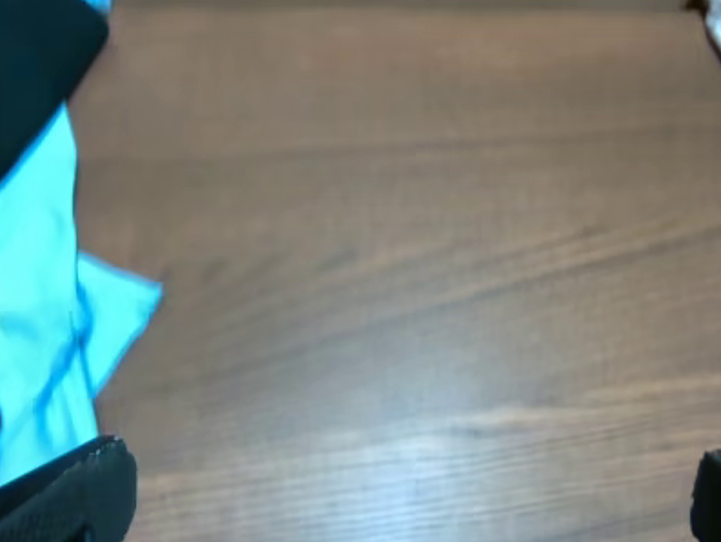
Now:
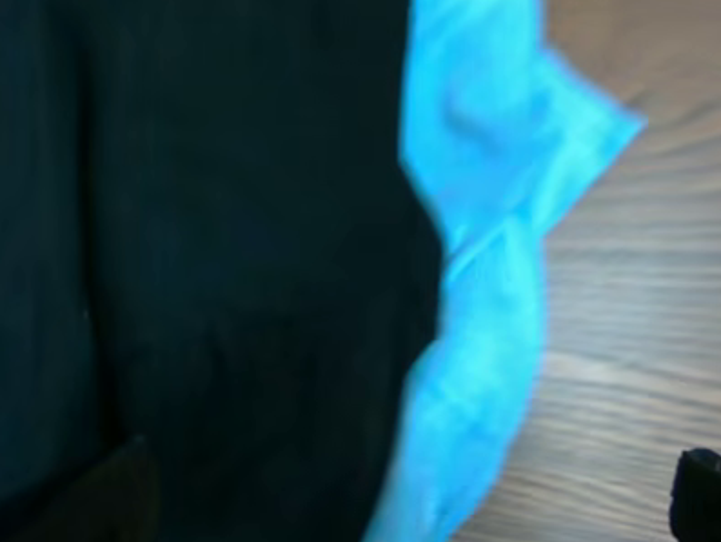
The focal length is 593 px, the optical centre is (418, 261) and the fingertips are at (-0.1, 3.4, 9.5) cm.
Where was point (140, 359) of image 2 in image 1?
out of view
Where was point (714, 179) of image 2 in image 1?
[231, 312]
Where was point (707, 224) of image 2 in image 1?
[232, 347]
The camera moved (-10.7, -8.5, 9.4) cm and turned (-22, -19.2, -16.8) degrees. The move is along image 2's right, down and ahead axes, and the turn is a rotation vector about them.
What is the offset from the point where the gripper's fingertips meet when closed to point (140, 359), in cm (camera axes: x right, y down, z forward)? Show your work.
In image 1: out of view, so can't triangulate
Depth by eye ≈ 23.0 cm
Right of the camera = (x - centre x) × depth / focal length = (140 - 418) × 23.0 / 593 = -10.8 cm
Down from the camera = (y - centre y) × depth / focal length = (359 - 261) × 23.0 / 593 = 3.8 cm
From the fingertips = (right, down, depth) - fingertips = (-10.8, 3.8, 23.0) - (-0.1, 3.4, 9.5) = (-10.7, 0.4, 13.5) cm
Is that point where the fingertips would close? no
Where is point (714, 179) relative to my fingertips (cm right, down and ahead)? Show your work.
In image 1: (231, 312)
Lens distortion: small
Corrected for the turn = (231, 312) rotated by (22, 19.2, 16.8) degrees = (458, 55)
Disparity in x = 458 - 714 = -256 px
Pixels from centre = 458 - 418 = 40 px
Depth = (focal length × move right - pixels from centre × move ahead) / disparity = (593 × (-10.7) - 40 × 9.4) / (-256) = (-6345.1 - 376) / (-256) = -6721.1 / (-256) = 26.3 cm
Right of the camera ≈ 13.3 cm
Down from the camera ≈ -3.7 cm
From the fingertips = (right, down, depth) - fingertips = (13.3, -3.7, 26.3) - (-0.1, 3.4, 9.5) = (13.4, -7.1, 16.8) cm
Is that point where the fingertips would close? no
